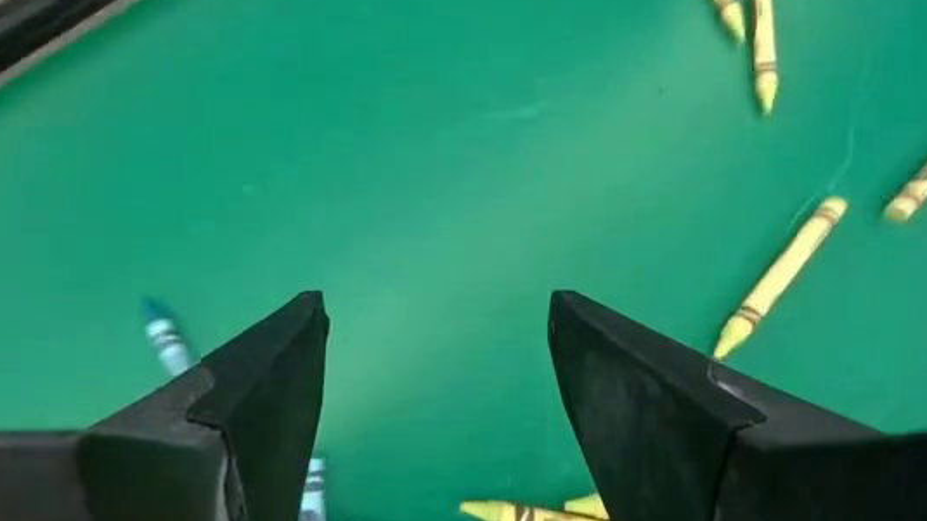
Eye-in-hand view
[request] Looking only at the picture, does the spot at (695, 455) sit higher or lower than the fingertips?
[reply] lower
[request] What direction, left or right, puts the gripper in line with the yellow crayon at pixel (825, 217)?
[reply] right
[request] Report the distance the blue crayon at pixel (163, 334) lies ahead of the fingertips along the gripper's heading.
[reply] around 103mm
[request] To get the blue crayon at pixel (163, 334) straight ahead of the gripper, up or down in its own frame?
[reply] down
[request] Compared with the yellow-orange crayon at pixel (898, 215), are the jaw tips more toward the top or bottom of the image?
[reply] bottom
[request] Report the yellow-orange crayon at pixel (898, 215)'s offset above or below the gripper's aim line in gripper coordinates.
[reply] 26mm down
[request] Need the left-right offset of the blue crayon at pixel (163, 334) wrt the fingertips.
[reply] 102mm left
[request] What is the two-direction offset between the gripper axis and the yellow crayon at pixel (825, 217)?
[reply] 183mm right, then 26mm down
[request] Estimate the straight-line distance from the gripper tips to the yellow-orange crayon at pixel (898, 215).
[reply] around 257mm
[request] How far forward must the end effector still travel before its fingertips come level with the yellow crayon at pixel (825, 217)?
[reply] around 135mm
